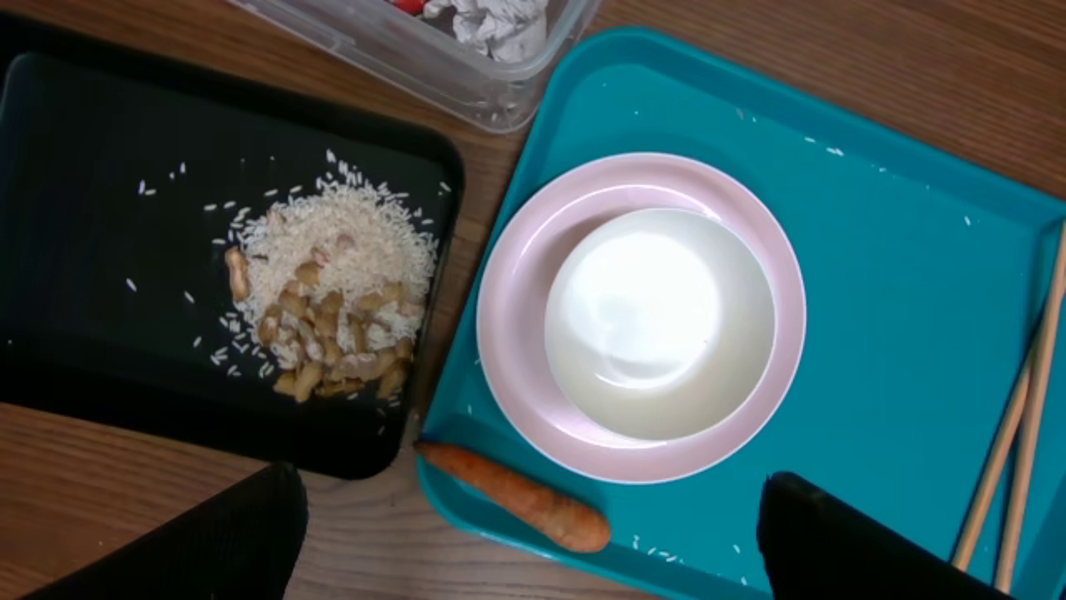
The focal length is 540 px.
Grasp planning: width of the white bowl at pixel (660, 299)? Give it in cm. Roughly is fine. Just about 13 centimetres.
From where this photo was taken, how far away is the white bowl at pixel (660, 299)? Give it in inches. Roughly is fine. Somewhere near 12 inches.
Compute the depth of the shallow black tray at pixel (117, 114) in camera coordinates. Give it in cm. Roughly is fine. 30 centimetres or so.
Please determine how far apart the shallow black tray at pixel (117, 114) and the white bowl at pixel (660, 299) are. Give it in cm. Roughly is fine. Around 32 centimetres.
